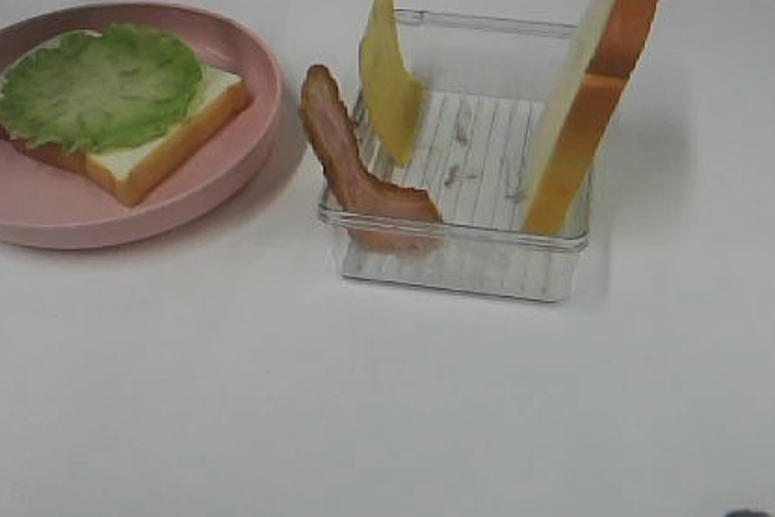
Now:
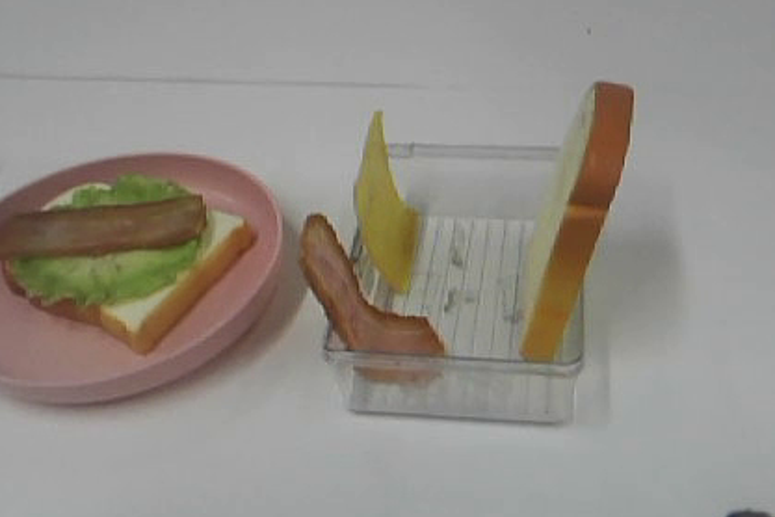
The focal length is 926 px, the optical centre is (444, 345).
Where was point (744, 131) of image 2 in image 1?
[766, 27]
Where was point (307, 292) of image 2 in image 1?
[305, 151]
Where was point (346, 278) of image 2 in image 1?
[347, 139]
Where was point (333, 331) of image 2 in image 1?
[330, 192]
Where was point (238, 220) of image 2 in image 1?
[235, 78]
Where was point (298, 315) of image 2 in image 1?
[293, 178]
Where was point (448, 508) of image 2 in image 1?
[438, 379]
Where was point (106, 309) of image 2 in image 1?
[93, 157]
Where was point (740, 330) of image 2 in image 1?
[747, 225]
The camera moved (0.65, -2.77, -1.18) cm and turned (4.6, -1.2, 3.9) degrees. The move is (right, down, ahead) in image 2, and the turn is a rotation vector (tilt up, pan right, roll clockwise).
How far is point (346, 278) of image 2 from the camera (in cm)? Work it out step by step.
Same point in image 1: (347, 139)
Lens distortion: small
Corrected for the turn = (347, 139) rotated by (-4.6, 1.2, -3.9) degrees = (357, 222)
Disparity in y = 222 − 278 = -56 px
Pixels from centre = 222 − 345 = -123 px
Depth = (focal length × move down − pixels from centre × move ahead) / disparity = (926 × (-2.77) − (-123) × (-1.18)) / (-56) = (-2565.02 − 145.14) / (-56) = -2710.16 / (-56) = 48.4 cm
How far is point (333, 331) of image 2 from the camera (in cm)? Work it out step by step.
Same point in image 1: (330, 192)
Lens distortion: small
Corrected for the turn = (330, 192) rotated by (-4.6, 1.2, -3.9) degrees = (343, 275)
Disparity in y = 275 − 331 = -56 px
Pixels from centre = 275 − 345 = -70 px
Depth = (focal length × move down − pixels from centre × move ahead) / disparity = (926 × (-2.77) − (-70) × (-1.18)) / (-56) = (-2565.02 − 82.6) / (-56) = -2647.62 / (-56) = 47.3 cm
